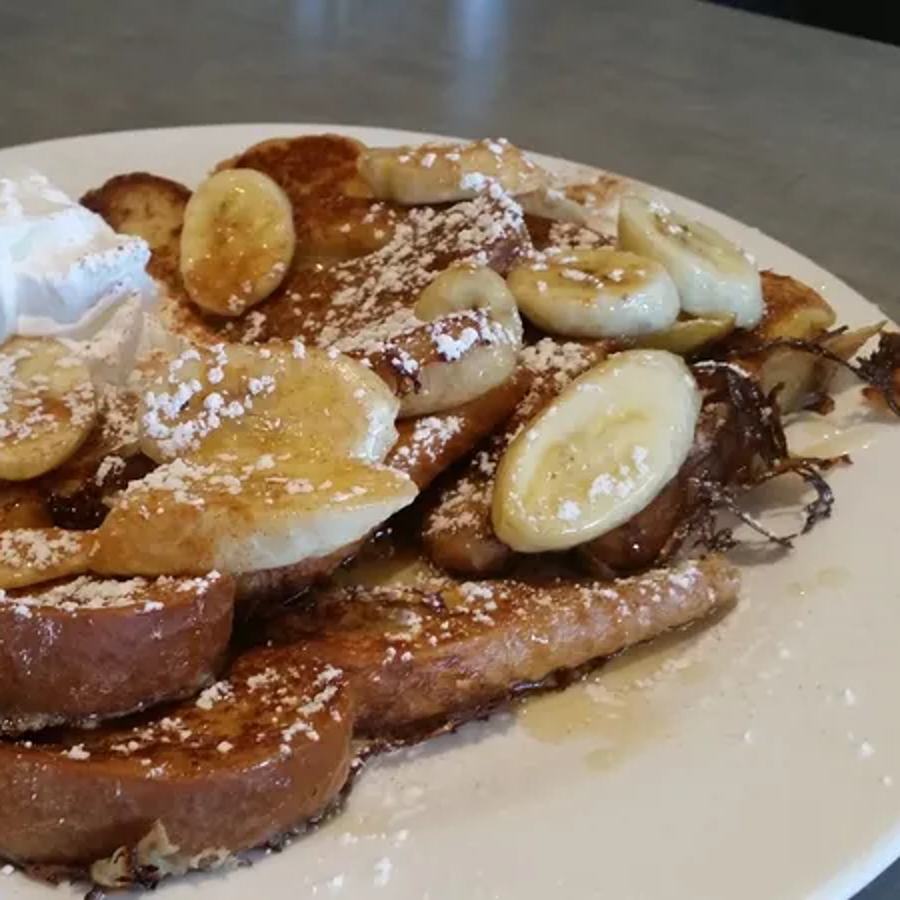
1. Distance between the surface at <101, 441> and the toasted bread crust at pixel <99, 773> please
(1) 15.9 cm (2) 8.9 cm
2
2. I'm checking: the toasted bread crust at pixel <99, 773> further than 50 cm from the camera?
(1) No (2) Yes
1
3. I'd like to know how much farther the surface at <885, 265> is than the surface at <183, 623> from where the camera is.
(1) 9.8 cm (2) 42.2 cm (3) 20.3 cm
3
4. Give the depth of the surface at <557, 427> relative to the camera.
(1) 36.0 cm (2) 24.3 cm
1
